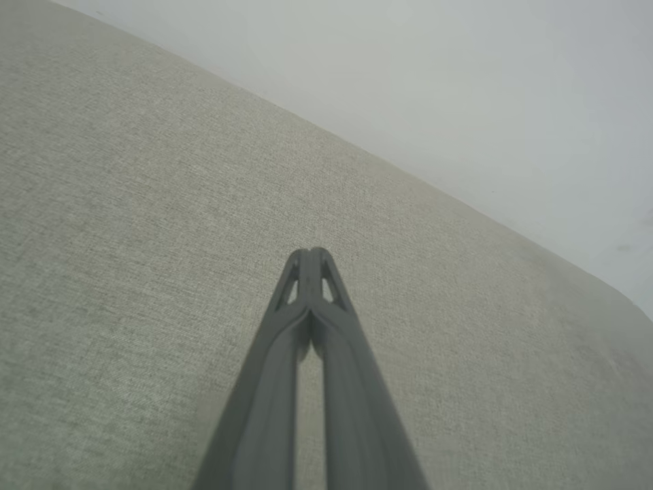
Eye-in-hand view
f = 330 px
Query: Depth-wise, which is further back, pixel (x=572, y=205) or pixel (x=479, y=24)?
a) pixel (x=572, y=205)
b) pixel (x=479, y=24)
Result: a
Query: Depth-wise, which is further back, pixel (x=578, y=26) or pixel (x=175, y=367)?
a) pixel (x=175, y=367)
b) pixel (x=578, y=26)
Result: b
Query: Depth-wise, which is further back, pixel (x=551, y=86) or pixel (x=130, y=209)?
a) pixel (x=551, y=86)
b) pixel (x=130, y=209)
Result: a
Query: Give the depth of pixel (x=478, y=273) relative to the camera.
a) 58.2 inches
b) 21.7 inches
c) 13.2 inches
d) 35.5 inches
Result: c
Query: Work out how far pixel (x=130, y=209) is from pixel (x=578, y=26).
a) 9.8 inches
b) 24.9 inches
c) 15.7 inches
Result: b
